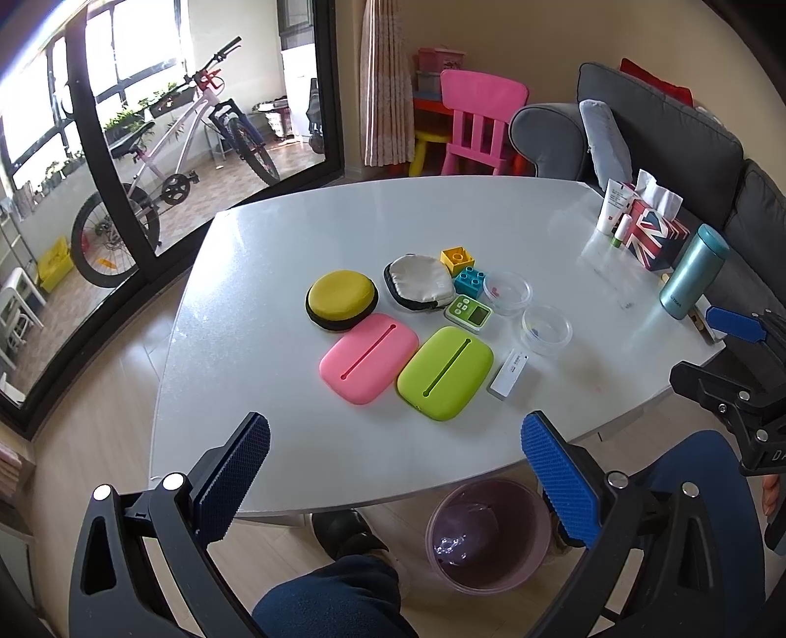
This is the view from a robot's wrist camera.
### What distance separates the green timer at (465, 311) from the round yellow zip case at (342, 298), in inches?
roughly 5.4 inches

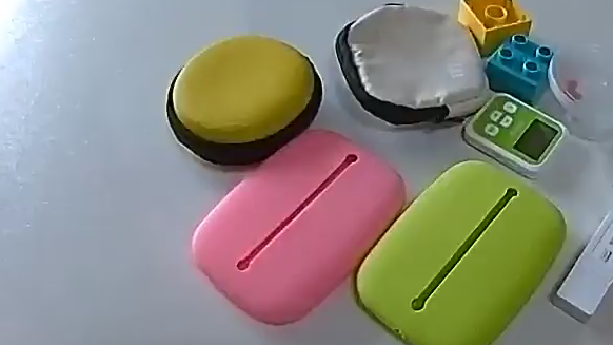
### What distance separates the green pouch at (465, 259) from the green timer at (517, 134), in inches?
roughly 3.4 inches

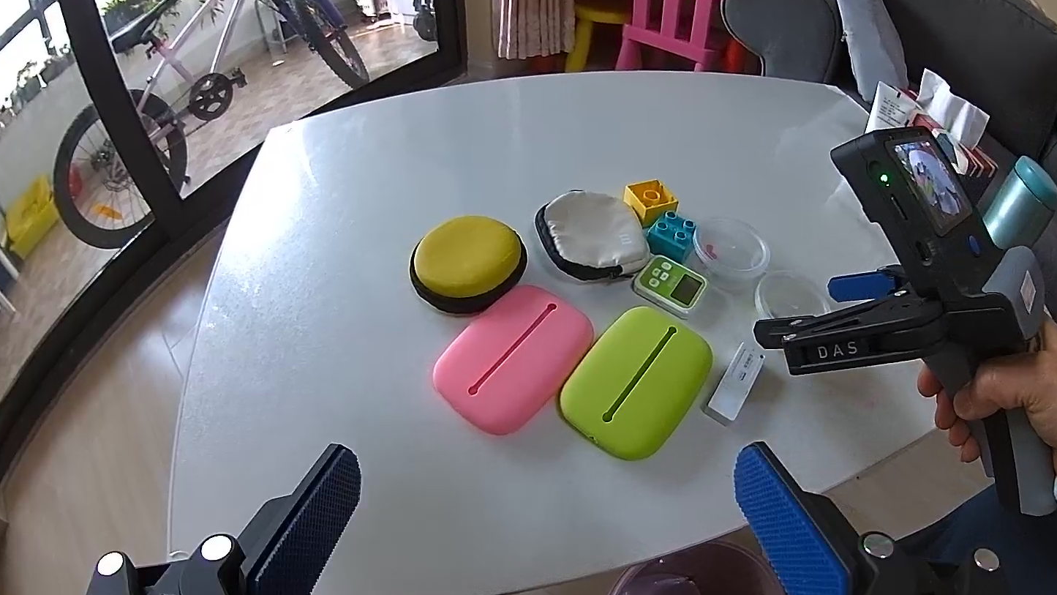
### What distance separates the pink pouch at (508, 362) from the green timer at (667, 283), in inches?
roughly 5.0 inches

